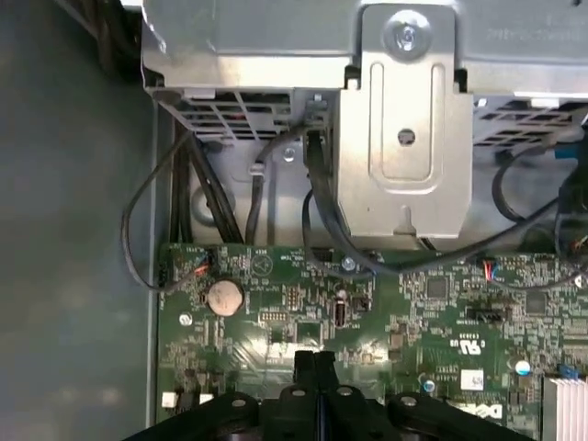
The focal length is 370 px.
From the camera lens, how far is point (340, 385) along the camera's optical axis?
0.120 meters

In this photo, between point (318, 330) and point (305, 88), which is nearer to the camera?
point (305, 88)

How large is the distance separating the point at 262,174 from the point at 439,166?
0.388 feet

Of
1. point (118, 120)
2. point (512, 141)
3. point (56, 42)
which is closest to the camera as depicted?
point (56, 42)

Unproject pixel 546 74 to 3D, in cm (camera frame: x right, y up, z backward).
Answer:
(9.4, 5.5, -13.3)

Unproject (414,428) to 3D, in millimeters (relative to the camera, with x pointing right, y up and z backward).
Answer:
(35, -58, -103)

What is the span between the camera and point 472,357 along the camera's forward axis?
0.693ft

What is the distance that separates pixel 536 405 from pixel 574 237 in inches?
3.96

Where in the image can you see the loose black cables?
(330, 215)

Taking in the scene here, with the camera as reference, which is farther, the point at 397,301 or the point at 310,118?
the point at 397,301

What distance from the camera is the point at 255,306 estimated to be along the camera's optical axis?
21.3 centimetres

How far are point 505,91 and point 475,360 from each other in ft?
0.502

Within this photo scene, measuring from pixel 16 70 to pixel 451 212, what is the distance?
14.3cm

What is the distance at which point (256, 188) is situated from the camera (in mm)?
228

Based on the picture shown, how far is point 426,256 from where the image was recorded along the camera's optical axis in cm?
21.0

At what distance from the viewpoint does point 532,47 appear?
0.431ft

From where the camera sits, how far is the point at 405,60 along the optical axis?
0.131 m

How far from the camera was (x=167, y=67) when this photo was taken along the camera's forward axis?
0.134 m
